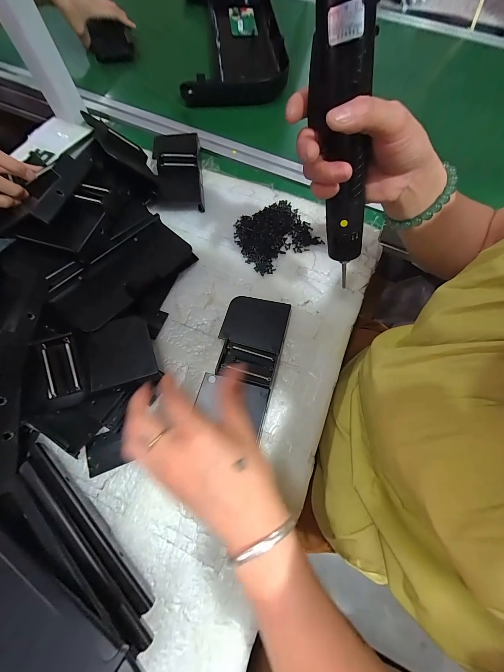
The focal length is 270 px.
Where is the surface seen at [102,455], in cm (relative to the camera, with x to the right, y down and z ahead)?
(-14.7, 11.5, 28.2)

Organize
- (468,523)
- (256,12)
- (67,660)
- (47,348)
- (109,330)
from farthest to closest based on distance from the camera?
(256,12), (109,330), (47,348), (67,660), (468,523)

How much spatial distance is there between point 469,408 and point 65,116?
682 mm

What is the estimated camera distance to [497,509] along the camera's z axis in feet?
0.465

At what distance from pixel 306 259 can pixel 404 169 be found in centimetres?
16.5

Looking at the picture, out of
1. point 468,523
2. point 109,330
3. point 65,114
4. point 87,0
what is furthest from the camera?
point 87,0

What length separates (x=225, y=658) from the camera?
0.237 m

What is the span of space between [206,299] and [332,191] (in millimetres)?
192

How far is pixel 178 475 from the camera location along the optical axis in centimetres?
20.5

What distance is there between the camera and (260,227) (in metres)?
0.379

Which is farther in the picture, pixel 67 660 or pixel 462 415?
pixel 67 660

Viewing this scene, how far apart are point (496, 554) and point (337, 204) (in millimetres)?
243

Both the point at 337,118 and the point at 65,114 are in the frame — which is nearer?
the point at 337,118

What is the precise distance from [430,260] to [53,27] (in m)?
0.801

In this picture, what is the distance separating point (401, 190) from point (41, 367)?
1.211ft

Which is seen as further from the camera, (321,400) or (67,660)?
(321,400)

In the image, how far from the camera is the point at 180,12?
668 millimetres

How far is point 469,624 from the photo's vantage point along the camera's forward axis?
20.3cm

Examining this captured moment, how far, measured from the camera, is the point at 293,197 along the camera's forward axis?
40.6 cm

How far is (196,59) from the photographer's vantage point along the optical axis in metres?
0.821

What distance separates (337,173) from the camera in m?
0.201

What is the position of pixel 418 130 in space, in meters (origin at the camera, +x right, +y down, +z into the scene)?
(0.127, -0.157, 0.194)

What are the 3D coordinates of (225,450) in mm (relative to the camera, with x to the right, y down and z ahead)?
(-19, 81, 204)
